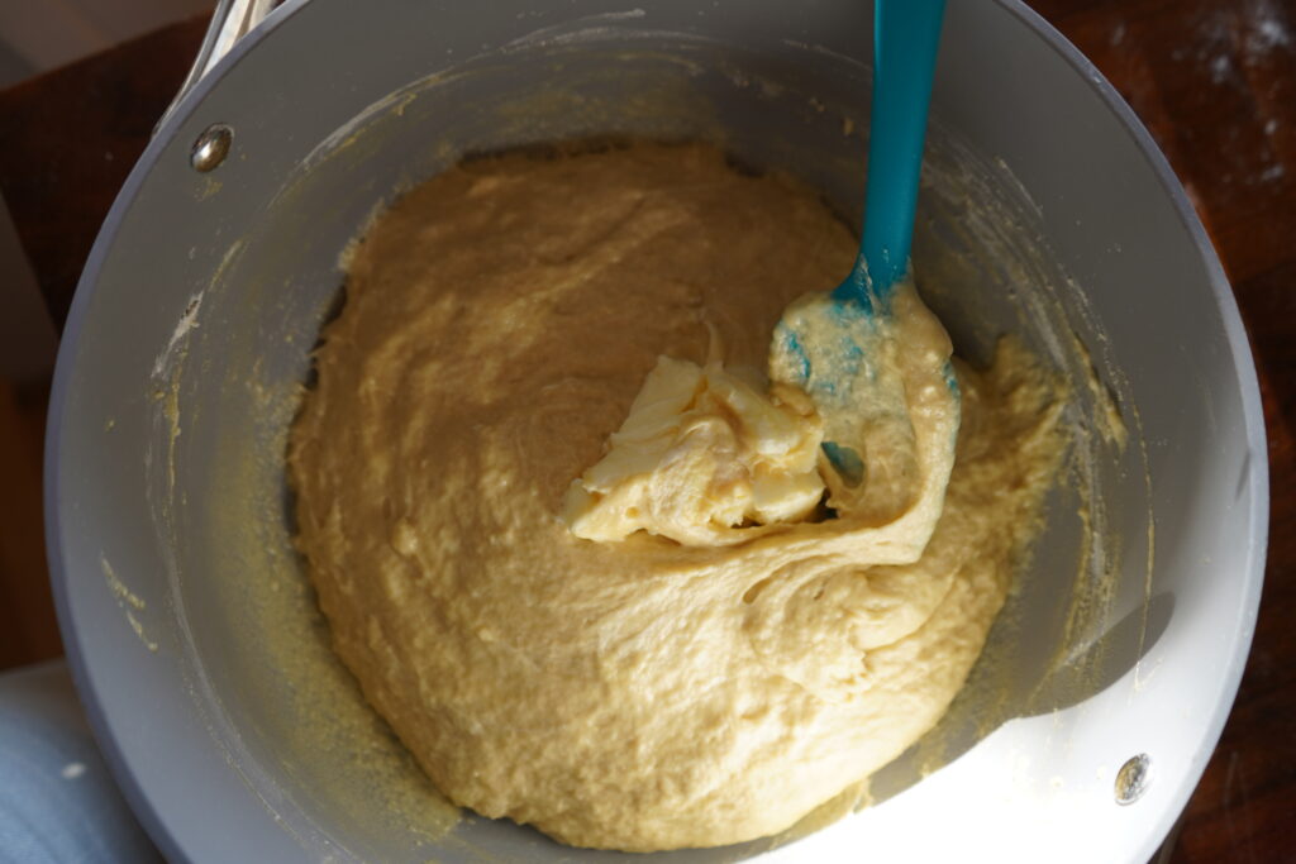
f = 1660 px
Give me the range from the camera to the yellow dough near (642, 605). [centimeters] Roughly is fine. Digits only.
40
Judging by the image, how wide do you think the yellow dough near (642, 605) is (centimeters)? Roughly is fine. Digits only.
18
